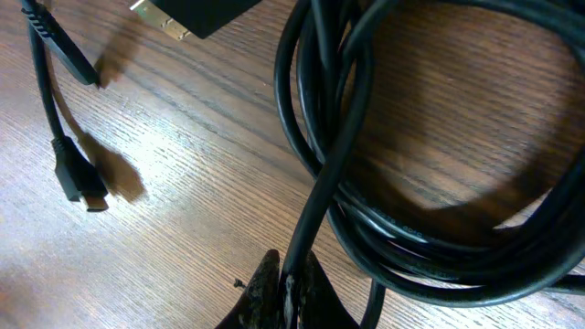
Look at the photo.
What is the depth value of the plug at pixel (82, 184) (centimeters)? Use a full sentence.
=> The plug at pixel (82, 184) appears at a camera distance of 17.0 cm.
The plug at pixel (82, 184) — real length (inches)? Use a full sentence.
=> The overall length of the plug at pixel (82, 184) works out to 1.9 in.
